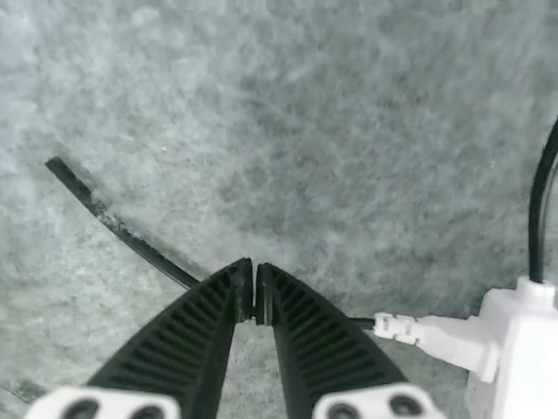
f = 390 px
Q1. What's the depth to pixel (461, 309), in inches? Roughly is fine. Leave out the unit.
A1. 6

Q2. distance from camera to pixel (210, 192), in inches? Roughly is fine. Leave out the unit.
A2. 5

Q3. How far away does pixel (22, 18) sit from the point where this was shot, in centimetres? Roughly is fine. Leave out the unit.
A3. 12

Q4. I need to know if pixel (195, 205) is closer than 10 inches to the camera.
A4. yes

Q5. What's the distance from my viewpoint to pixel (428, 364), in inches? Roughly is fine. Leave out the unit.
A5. 6

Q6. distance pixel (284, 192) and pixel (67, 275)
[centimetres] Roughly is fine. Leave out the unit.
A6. 9

